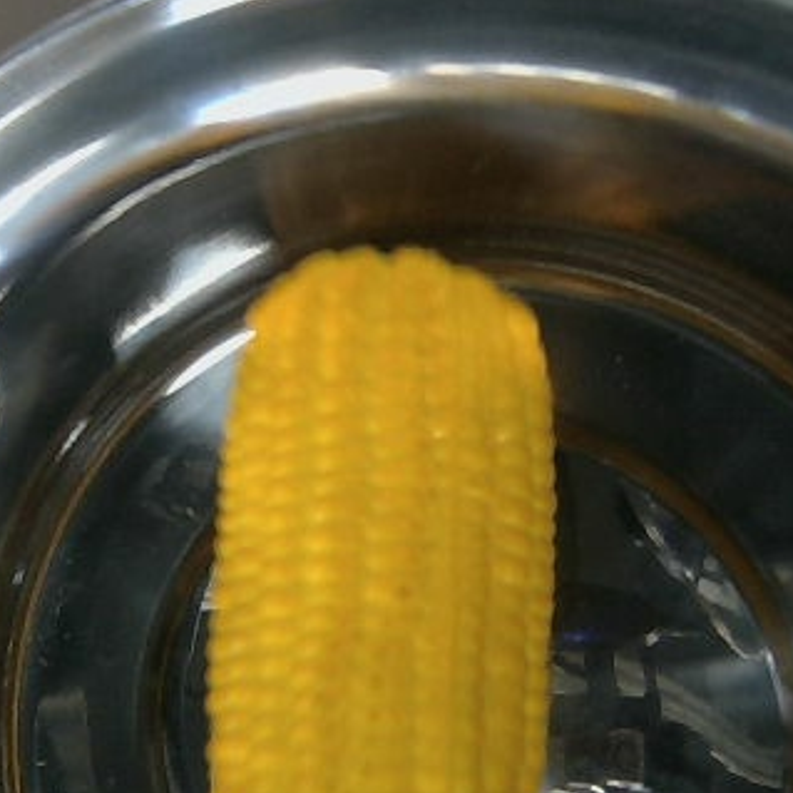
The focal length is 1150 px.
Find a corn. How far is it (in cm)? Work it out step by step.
Pixel: (386, 503)
Endpoints: (209, 651), (545, 666)
Span in pixels = √((545 − 209)² + (666 − 651)²) = 336 px
Physical span ≈ 5.5 cm
Distance = focal length × physical span / span in pixels = 1150 × 5.5 / 336 = 18.8 cm
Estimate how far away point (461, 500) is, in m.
0.185
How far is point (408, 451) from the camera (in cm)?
18.5
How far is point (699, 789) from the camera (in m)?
0.220
